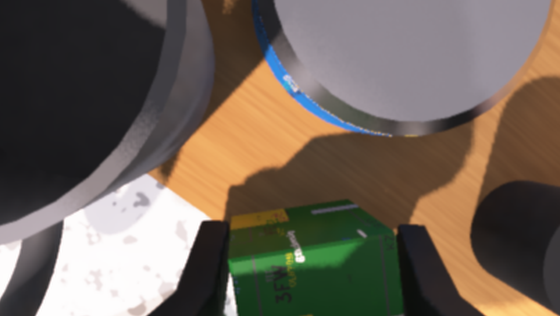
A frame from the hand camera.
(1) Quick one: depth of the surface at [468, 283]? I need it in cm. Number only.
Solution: 16.6
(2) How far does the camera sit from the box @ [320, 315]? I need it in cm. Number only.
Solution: 10.9
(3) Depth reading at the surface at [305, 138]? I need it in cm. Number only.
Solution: 15.6
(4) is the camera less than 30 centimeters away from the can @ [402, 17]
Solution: yes
